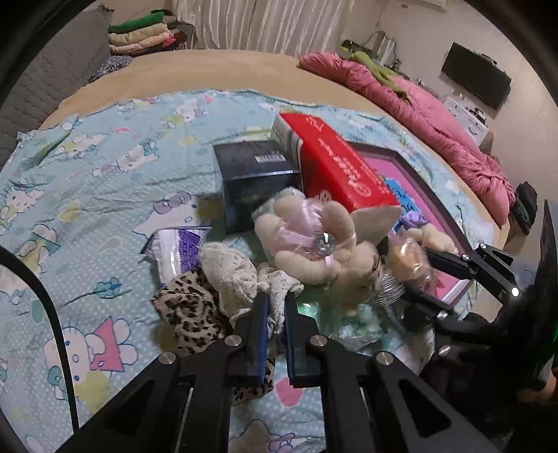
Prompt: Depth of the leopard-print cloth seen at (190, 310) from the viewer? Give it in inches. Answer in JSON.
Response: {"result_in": 4.7}

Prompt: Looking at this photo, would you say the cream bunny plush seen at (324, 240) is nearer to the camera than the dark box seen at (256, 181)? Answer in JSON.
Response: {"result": true}

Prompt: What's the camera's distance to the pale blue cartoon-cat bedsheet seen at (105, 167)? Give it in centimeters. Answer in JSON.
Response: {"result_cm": 22.5}

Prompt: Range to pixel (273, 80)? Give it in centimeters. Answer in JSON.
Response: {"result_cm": 60.1}

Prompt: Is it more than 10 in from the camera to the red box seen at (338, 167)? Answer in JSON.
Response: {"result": false}

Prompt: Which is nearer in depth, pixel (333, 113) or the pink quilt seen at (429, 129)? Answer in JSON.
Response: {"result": "pixel (333, 113)"}

